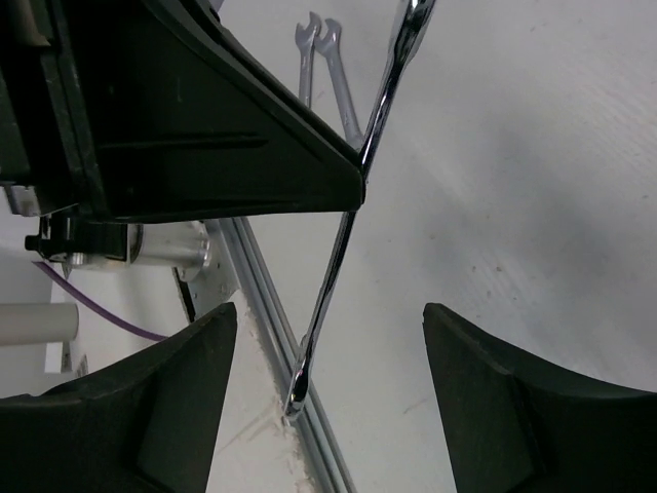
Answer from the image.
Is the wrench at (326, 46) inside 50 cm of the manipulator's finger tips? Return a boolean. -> True
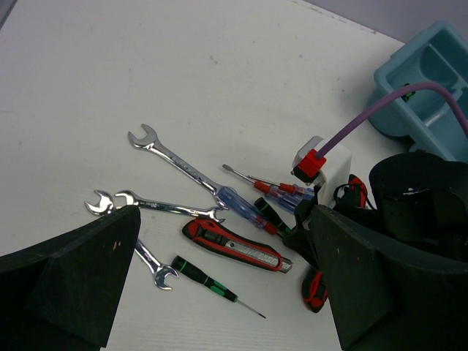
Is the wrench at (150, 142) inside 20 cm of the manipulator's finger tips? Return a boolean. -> False
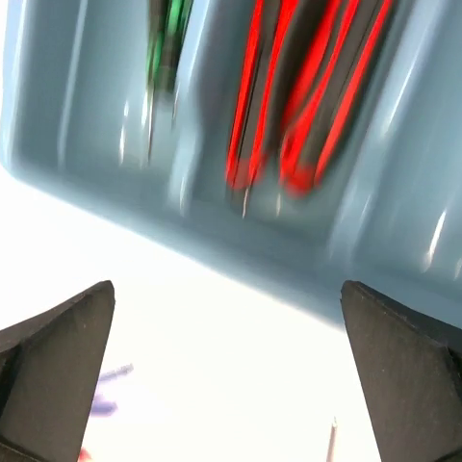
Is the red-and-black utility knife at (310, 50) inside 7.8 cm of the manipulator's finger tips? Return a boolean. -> False
